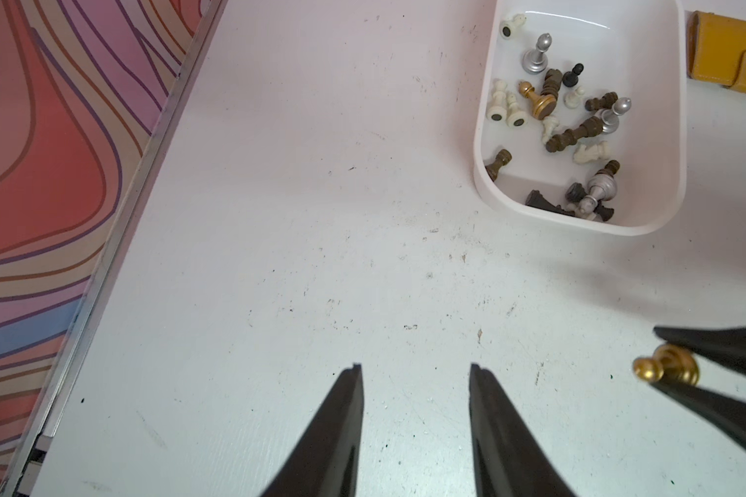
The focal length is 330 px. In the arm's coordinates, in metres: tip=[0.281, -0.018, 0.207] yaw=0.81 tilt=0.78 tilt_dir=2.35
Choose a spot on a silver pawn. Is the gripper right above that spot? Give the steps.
Silver pawn: at (534, 57)
Where the gripper would land: (408, 337)
Offset right in the image ≈ 0.131 m
Offset up in the image ≈ 0.251 m
Image right, in the arm's axes = (cos(yaw), sin(yaw)) = (cos(0.81), sin(0.81)) = (0.689, 0.724)
Image up, in the arm's axes = (-sin(yaw), cos(yaw)) = (-0.724, 0.689)
Move = offset right × image right + offset up × image up = 0.131 × (0.689, 0.724) + 0.251 × (-0.724, 0.689) = (-0.091, 0.268) m
Target = tip + move = (0.281, -0.018) + (-0.091, 0.268) = (0.190, 0.250) m
Length of the move = √((-0.091)² + 0.268²) = 0.283 m
Lined up (within 0.02 m)? 0.283 ≥ 0.02, so no
